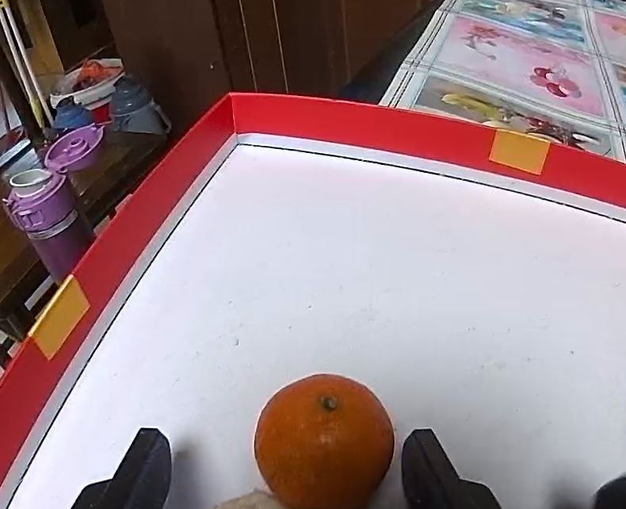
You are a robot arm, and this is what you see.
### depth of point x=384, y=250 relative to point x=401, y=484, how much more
6.2 centimetres

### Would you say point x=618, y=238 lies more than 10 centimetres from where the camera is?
yes

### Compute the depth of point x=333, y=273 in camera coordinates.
17.2 centimetres

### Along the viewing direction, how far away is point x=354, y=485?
9.8 centimetres

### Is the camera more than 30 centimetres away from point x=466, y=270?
no

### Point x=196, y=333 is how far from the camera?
15.6 centimetres

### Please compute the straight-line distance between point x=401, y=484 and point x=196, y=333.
8.1 centimetres

